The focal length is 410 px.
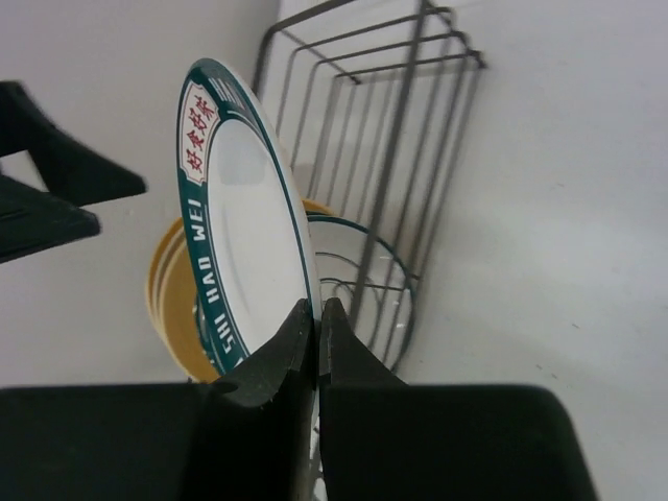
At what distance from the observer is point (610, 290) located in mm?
256

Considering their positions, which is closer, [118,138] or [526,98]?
[526,98]

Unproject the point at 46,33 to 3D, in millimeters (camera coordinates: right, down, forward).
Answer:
(-414, -314, 584)

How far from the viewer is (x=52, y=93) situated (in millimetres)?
602

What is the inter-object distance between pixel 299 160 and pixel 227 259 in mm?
343

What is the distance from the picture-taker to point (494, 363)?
0.31 metres

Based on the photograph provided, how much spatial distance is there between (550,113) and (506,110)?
0.04 meters

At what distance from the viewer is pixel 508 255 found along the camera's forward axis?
31.4 cm

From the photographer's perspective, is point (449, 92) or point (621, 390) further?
point (449, 92)

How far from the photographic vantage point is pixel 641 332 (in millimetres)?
240

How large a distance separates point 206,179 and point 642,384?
0.28m

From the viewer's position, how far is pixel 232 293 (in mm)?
245

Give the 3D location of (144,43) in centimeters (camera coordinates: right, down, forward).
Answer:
(-30.9, -34.0, 65.9)

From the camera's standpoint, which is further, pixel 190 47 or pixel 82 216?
pixel 190 47

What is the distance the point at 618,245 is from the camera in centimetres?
25.5

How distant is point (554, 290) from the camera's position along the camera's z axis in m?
0.28

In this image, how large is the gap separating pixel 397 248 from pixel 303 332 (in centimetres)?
30.5

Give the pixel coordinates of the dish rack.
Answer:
(397, 104)

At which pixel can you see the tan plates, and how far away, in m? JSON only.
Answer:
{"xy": [167, 303], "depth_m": 0.342}
